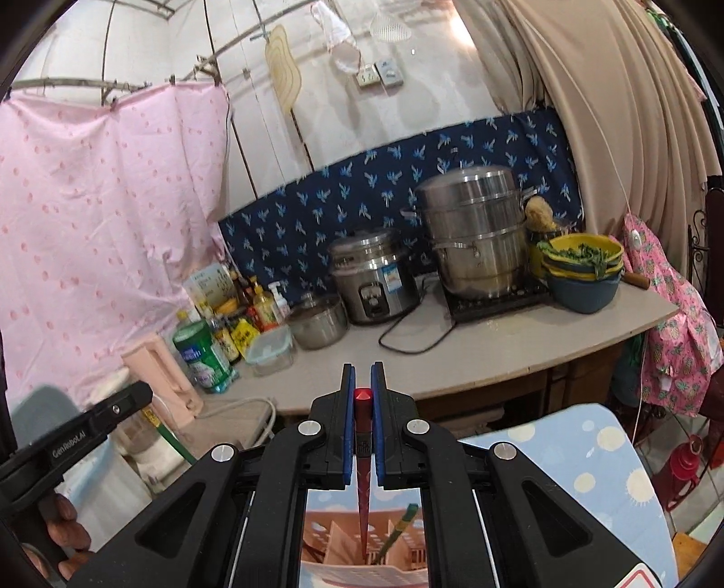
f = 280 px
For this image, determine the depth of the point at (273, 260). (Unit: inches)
45.1 inches
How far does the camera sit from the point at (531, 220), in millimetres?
684 millimetres
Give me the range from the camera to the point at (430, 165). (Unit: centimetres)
87.4 centimetres
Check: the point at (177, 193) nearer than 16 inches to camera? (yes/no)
no
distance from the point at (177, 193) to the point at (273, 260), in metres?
0.501 metres
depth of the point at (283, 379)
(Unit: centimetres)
72.7 centimetres
